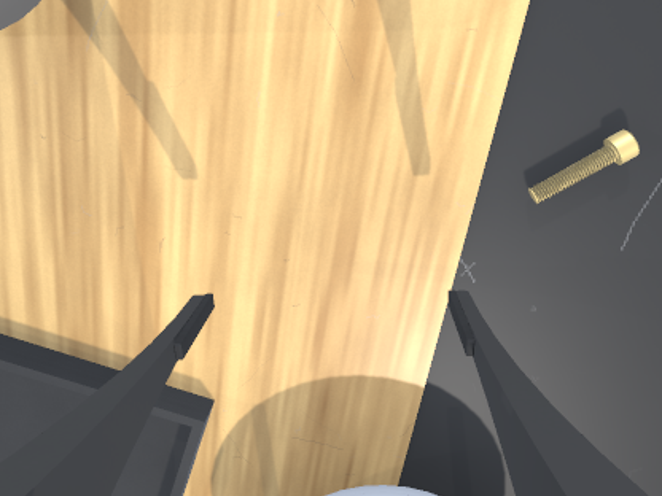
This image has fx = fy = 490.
Of the two, the tray at (29, 406) and the bolt at (610, 153), the farther is the tray.
Of the two, the spot at pixel (315, 412) and the spot at pixel (481, 178), the farther is the spot at pixel (315, 412).
Of the two, the spot at pixel (425, 267) and the spot at pixel (537, 42), the farther is the spot at pixel (425, 267).
Of the two, the spot at pixel (661, 93) and the spot at pixel (613, 333), the farther is the spot at pixel (613, 333).
The depth of the spot at pixel (276, 191) is 0.162 m.
Between the bolt at (610, 153) and the tray at (29, 406), the distance is 0.228 m.
